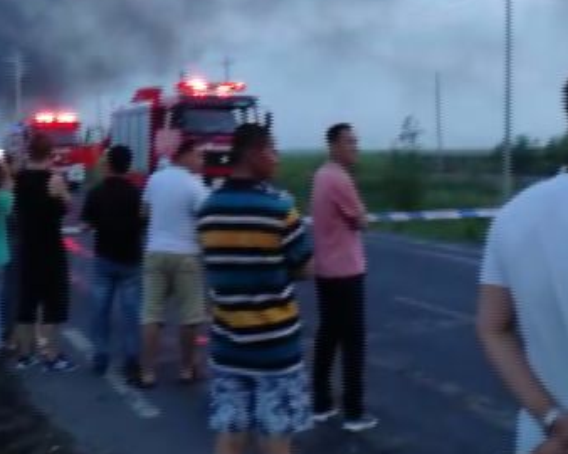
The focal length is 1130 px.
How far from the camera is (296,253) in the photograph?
4.64m

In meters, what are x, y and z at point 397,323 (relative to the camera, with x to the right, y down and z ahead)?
(1.02, 0.87, 10.53)

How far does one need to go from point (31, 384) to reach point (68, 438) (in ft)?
5.13

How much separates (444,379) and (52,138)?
3.43 m

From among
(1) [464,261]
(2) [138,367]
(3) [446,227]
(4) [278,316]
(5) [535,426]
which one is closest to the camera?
(5) [535,426]

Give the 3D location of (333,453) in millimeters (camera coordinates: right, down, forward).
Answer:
(262, 1219, 6307)

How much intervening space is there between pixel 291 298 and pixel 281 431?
529mm

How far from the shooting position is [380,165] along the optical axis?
39.7 feet

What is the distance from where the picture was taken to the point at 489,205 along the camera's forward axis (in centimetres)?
1324

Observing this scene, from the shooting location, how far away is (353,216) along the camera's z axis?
6.46 metres

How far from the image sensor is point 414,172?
43.9 feet

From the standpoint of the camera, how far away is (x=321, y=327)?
671 cm

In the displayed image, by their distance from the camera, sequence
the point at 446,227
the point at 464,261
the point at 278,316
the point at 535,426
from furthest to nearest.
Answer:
the point at 446,227, the point at 464,261, the point at 278,316, the point at 535,426

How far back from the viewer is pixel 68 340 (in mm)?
10007

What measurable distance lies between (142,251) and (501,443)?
290 centimetres

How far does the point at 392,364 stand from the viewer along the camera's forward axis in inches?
344

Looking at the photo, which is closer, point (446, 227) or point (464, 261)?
point (464, 261)

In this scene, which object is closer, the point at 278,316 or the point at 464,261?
the point at 278,316

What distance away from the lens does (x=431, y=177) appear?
43.1 feet

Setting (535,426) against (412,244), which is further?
(412,244)

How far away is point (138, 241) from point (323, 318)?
73.9 inches

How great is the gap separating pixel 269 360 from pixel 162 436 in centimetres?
215

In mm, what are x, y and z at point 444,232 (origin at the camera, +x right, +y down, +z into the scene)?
(2635, 85, 19057)
